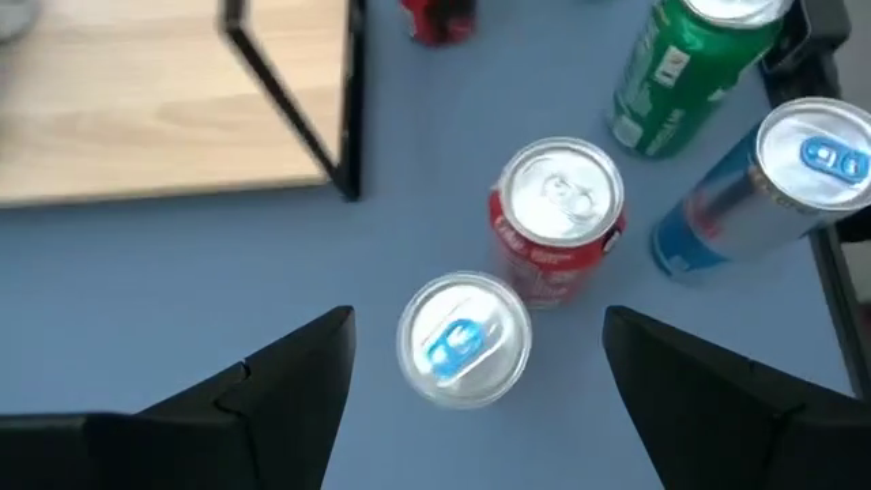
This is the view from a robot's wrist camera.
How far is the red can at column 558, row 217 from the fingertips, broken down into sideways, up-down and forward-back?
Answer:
right by 43 mm; up by 2 mm; forward by 93 mm
